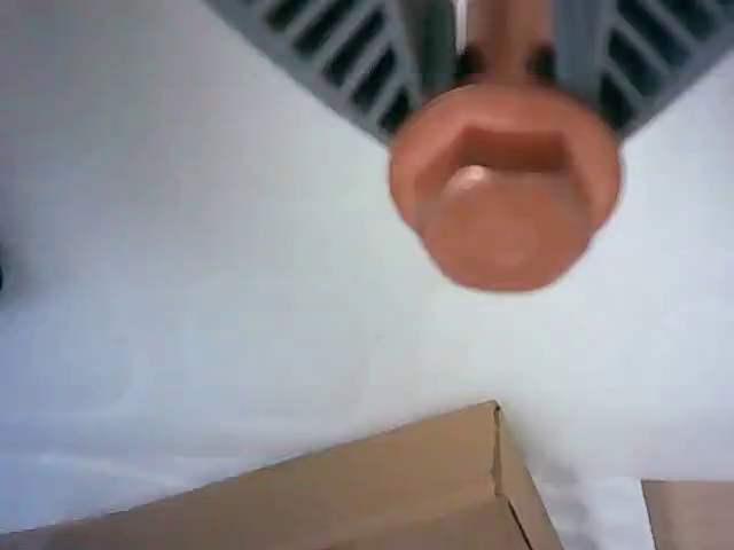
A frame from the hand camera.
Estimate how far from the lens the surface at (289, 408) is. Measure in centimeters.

26.1

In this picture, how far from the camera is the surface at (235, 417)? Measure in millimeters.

263

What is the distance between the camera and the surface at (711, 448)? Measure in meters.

0.232

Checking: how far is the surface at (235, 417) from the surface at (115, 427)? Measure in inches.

2.5

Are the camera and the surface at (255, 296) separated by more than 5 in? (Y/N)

Y.

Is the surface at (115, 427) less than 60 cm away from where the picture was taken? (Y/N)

Y.

